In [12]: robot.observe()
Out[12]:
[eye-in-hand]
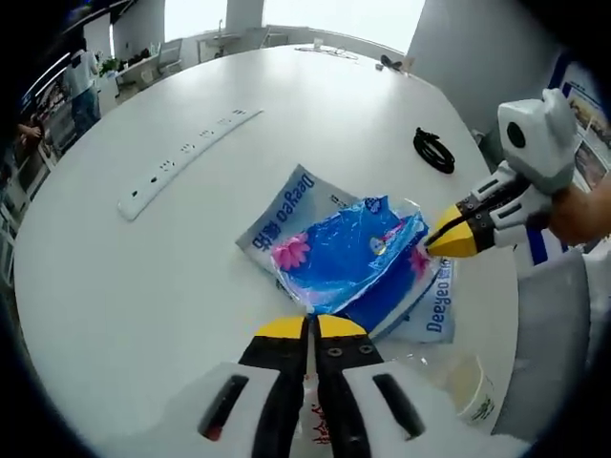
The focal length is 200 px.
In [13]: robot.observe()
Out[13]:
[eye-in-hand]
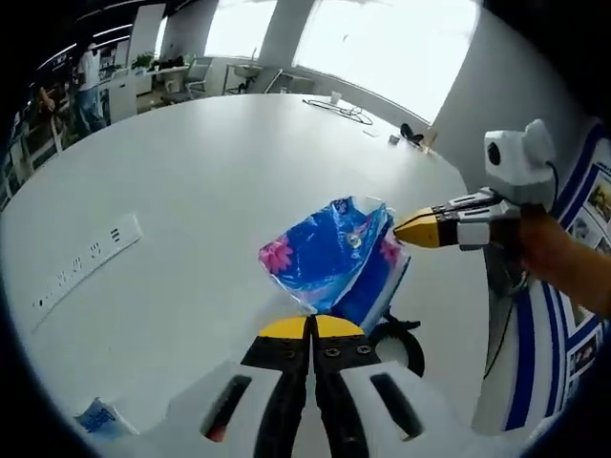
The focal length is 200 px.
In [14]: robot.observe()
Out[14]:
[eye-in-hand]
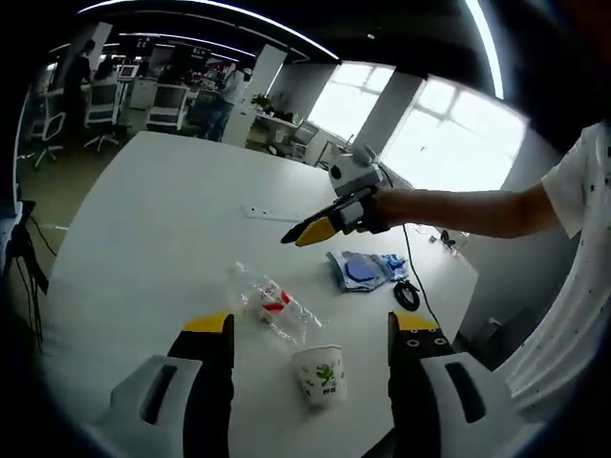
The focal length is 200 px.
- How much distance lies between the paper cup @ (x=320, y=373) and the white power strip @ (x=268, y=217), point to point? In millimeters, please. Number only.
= 423
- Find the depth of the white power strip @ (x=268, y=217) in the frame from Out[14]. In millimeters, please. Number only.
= 546
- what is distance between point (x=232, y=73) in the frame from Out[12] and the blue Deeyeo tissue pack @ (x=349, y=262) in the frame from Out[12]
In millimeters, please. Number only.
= 682
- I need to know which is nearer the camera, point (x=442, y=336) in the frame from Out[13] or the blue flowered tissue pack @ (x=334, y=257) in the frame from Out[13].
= blue flowered tissue pack @ (x=334, y=257) in the frame from Out[13]
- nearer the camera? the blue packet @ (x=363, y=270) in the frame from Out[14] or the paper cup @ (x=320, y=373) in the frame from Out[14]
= paper cup
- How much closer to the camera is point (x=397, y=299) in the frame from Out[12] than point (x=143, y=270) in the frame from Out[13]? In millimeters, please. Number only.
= 24
